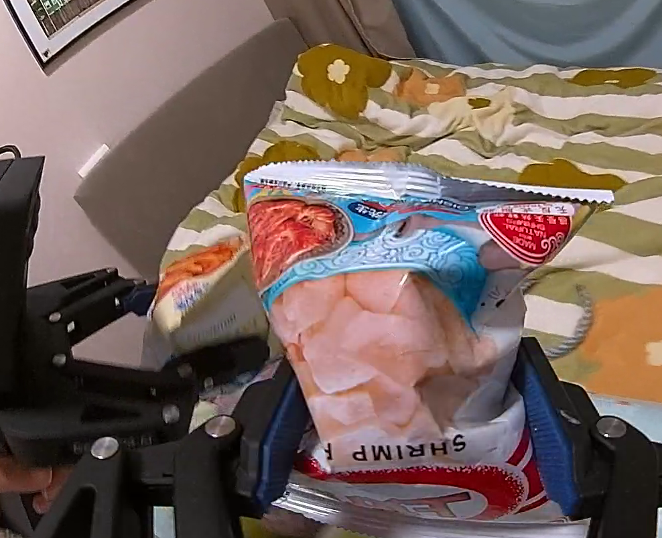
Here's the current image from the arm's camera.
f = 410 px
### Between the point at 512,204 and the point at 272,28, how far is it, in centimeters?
166.8

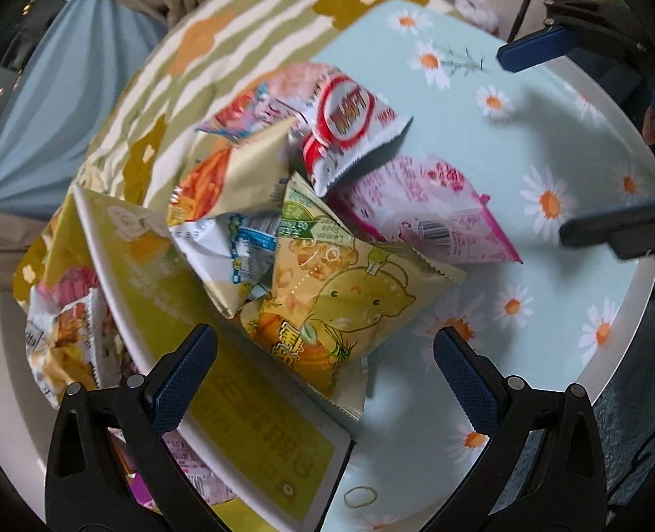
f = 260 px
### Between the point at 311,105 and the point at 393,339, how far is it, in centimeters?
16.5

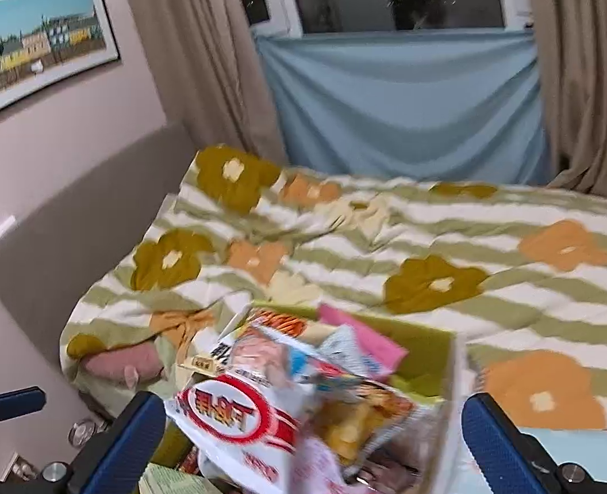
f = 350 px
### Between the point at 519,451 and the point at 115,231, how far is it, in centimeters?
136.0

